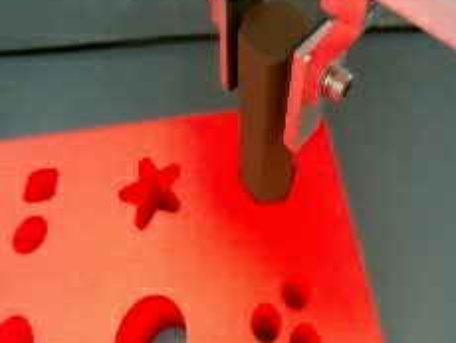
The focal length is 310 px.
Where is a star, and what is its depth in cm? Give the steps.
Pixel: (151, 193)
Endpoints: (129, 202), (178, 176)
Apparent size = √((178 - 129)² + (202 - 176)²) = 55 px
Physical size ≈ 3.2 cm
Depth = focal length × physical size / apparent size = 310 × 3.2 / 55 = 18.0 cm
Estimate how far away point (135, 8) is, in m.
0.314
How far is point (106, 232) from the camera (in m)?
0.175
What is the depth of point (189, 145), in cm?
20.2
